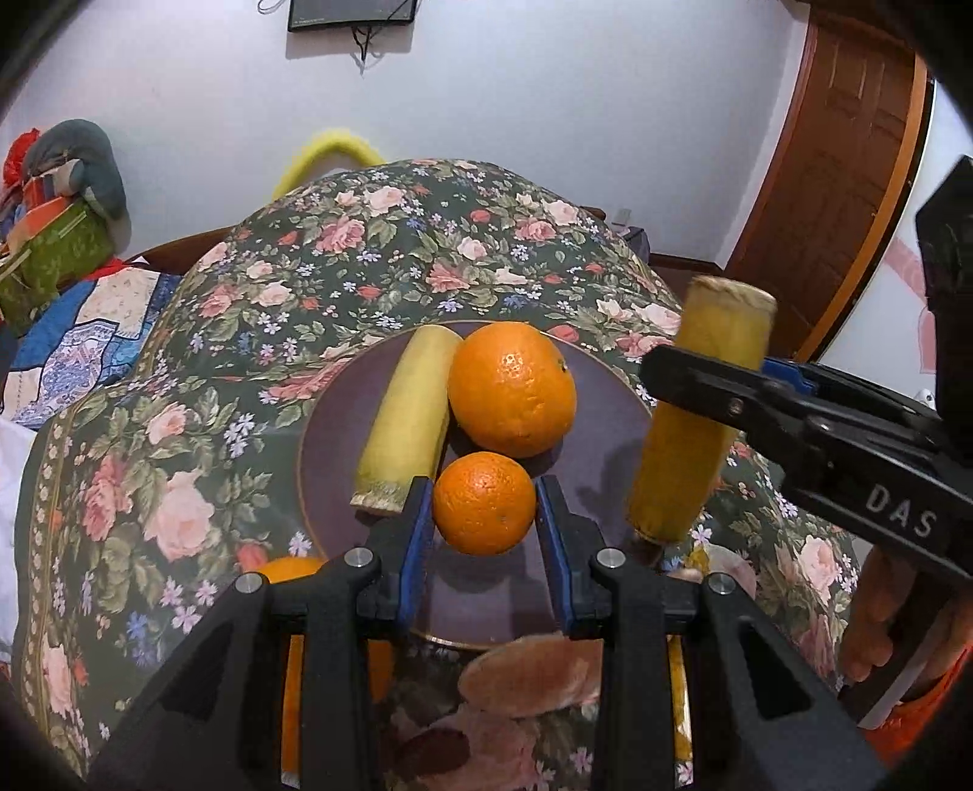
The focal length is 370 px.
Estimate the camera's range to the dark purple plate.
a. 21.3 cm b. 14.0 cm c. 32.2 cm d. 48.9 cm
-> b.
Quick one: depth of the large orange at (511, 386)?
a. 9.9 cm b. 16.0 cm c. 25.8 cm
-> b.
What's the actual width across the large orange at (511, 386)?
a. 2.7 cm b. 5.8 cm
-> b.
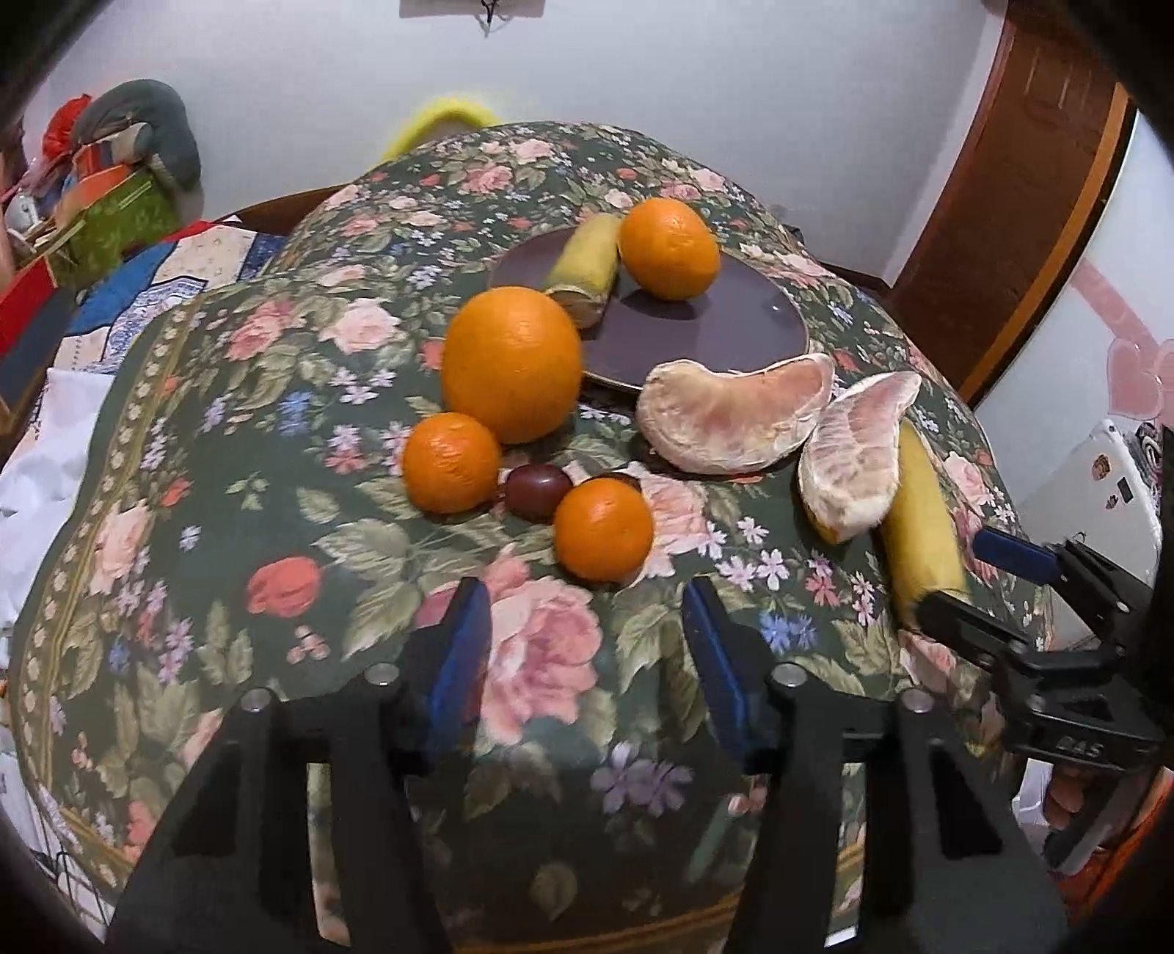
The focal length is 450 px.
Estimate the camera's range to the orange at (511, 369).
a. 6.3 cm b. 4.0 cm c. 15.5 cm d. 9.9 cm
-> c.
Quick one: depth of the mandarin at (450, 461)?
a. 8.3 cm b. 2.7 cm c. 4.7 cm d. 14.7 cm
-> d.
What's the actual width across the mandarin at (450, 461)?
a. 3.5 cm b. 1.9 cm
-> a.
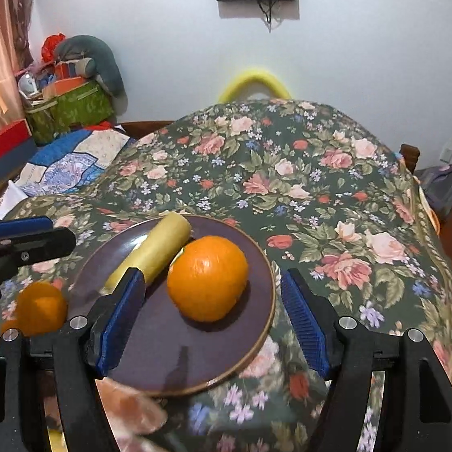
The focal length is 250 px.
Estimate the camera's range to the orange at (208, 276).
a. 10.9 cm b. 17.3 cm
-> b.
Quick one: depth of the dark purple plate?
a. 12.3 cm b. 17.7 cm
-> b.
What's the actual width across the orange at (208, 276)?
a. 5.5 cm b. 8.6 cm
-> a.
